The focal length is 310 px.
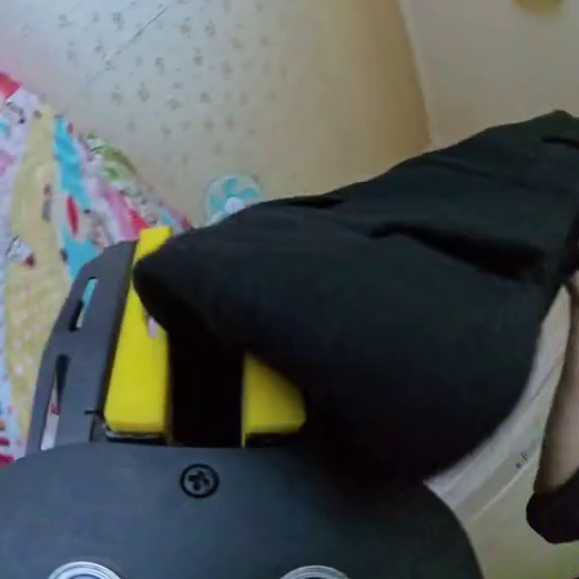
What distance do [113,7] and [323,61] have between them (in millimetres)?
1142

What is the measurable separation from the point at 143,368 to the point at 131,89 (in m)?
1.48

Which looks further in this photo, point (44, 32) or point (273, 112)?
point (273, 112)

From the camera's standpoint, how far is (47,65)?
789mm

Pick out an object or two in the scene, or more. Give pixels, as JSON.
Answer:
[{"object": "black pants", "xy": [387, 293]}]

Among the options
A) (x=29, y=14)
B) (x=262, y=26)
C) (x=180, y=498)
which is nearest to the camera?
(x=180, y=498)

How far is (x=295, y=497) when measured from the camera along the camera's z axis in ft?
0.17

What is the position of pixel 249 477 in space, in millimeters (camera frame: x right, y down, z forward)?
(-6, 34, 52)

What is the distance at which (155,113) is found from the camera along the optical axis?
119.1cm

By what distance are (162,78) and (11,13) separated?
0.75m

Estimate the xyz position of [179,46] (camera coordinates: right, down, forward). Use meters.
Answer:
(-0.443, -1.076, 1.053)

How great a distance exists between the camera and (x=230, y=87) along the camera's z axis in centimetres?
129.7

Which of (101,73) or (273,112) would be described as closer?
(101,73)

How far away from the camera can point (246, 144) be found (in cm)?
153.7

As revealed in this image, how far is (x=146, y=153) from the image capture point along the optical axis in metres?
1.28

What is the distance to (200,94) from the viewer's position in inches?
49.02

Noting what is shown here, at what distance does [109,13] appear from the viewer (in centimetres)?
80.1

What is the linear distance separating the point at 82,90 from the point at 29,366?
52.26 inches
